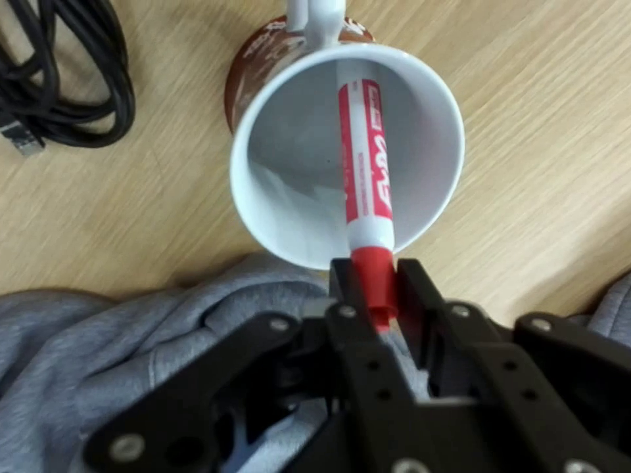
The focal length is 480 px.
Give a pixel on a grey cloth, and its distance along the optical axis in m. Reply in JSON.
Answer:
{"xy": [25, 380], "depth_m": 0.260}

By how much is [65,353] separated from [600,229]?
36.1cm

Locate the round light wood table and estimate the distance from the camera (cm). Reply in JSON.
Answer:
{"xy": [158, 196], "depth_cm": 27.4}

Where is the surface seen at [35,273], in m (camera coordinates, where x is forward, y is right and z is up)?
(0.285, -0.171, -0.023)

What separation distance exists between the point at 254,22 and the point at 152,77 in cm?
5.8

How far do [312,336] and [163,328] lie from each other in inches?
6.64

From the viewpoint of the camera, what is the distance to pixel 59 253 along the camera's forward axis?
28.1 centimetres

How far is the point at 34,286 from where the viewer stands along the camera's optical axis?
289 mm

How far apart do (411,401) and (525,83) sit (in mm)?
248

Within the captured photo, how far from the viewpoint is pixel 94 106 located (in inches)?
9.19

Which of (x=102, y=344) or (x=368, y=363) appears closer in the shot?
(x=368, y=363)

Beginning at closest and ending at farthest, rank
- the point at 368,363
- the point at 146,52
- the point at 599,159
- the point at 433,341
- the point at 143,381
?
the point at 368,363 < the point at 433,341 < the point at 146,52 < the point at 143,381 < the point at 599,159

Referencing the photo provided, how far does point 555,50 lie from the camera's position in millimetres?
275

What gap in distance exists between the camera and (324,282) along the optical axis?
280mm

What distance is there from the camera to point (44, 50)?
178mm

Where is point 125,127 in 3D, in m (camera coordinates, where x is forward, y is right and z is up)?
(0.228, -0.092, 0.053)

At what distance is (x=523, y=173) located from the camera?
316 millimetres

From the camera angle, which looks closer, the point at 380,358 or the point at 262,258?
the point at 380,358

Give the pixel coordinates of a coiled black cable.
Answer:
(53, 85)

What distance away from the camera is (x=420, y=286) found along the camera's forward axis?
5.85 inches

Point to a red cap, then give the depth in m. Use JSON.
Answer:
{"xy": [374, 276], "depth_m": 0.166}
